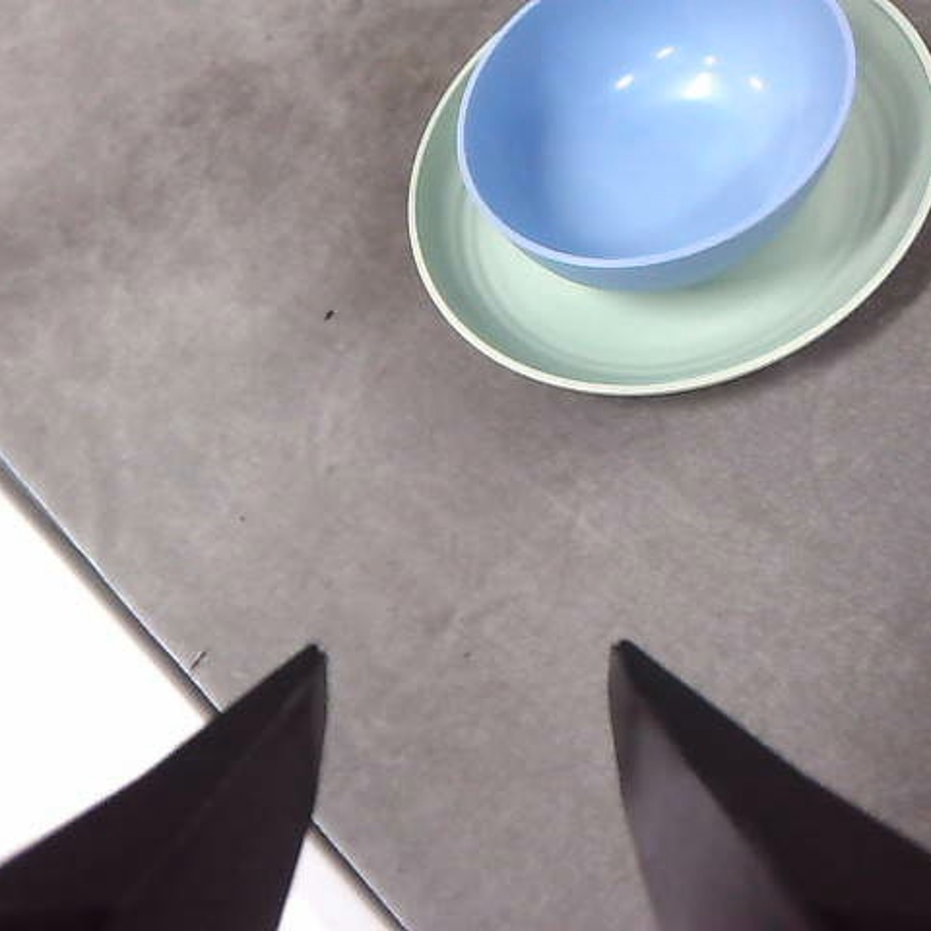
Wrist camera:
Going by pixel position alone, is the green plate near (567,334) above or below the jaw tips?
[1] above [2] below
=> 1
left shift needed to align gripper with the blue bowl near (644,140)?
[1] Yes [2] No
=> 2
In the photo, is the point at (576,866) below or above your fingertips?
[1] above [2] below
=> 2
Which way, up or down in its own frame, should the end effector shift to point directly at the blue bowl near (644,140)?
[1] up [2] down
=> 1
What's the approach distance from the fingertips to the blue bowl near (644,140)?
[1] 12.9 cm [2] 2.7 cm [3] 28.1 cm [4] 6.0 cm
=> 3
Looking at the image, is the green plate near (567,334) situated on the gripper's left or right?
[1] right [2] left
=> 1
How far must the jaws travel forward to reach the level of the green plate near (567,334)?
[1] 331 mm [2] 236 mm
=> 2
